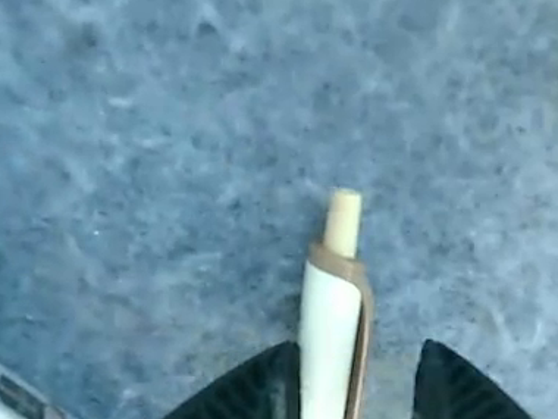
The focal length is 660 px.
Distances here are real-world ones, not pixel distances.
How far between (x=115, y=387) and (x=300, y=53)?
0.073 meters

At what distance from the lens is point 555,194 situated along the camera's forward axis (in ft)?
0.382

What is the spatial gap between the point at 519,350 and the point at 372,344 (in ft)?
0.095

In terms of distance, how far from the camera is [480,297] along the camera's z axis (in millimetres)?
122

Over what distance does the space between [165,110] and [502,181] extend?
0.061 metres

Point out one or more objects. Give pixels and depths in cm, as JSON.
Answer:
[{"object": "cream pen", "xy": [329, 325], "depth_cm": 11.3}]

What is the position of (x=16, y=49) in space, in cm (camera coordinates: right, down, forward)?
(-4.3, -2.7, 11.8)

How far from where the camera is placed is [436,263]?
121 millimetres

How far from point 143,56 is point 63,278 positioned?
0.044 meters

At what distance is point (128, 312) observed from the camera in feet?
0.421

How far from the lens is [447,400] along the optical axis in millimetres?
103

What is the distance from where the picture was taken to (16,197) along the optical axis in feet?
0.407

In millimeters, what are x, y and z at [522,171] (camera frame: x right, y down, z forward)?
(44, -7, 116)

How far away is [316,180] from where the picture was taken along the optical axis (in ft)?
0.390

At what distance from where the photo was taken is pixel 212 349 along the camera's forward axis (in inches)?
5.08
